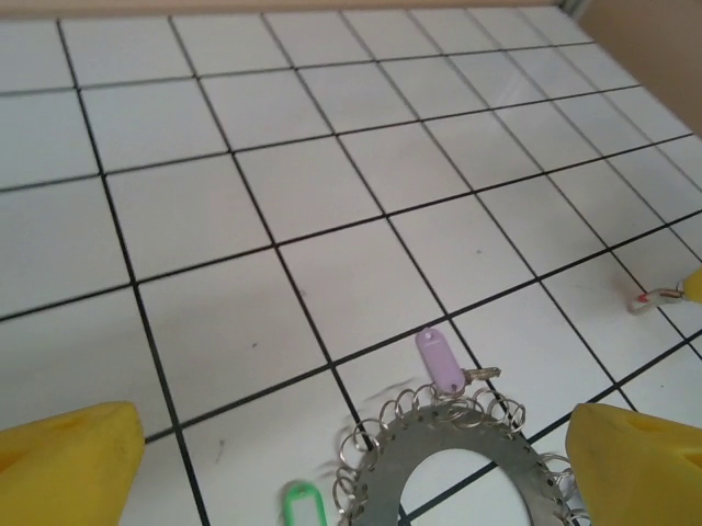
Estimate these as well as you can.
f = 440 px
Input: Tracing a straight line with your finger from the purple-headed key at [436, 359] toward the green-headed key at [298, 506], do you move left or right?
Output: Left
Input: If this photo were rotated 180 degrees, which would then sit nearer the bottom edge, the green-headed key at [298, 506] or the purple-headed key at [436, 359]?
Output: The purple-headed key
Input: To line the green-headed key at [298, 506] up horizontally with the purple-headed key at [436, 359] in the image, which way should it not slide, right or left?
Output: Left
